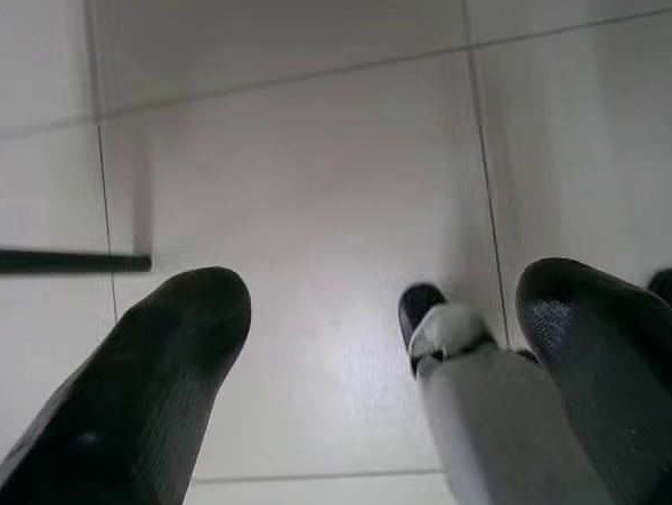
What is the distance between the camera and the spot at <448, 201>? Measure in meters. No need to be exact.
0.62m
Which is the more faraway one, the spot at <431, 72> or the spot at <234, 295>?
the spot at <431, 72>
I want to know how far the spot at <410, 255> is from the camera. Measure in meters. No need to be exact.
0.63m
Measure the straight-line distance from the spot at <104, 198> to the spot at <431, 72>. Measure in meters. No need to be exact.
0.52m
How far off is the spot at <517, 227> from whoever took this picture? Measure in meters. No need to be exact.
0.60m
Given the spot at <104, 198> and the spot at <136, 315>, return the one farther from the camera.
the spot at <104, 198>
